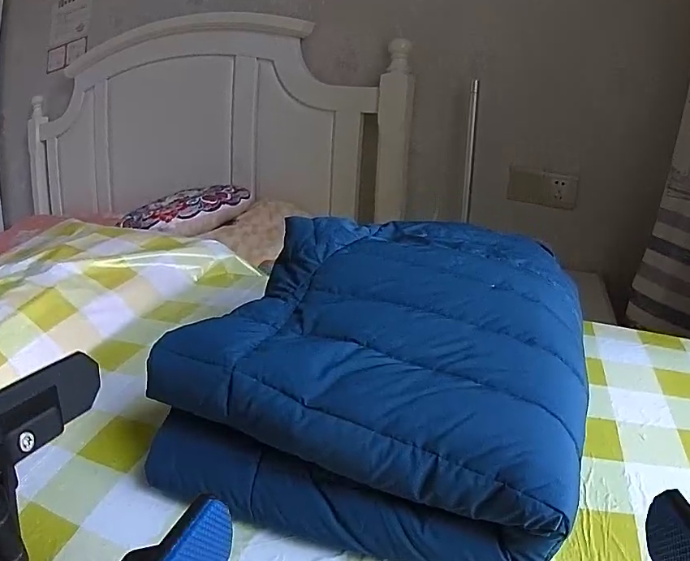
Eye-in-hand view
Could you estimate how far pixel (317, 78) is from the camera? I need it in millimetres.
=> 1270 millimetres, roughly.
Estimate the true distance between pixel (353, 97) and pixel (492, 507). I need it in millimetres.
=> Close to 1167 millimetres.
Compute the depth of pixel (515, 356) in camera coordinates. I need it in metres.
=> Depth: 0.258 metres.
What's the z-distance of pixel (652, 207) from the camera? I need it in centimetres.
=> 106.5 centimetres from the camera.
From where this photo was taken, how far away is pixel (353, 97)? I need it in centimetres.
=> The depth is 122.1 centimetres.
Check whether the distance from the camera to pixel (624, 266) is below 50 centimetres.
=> No.
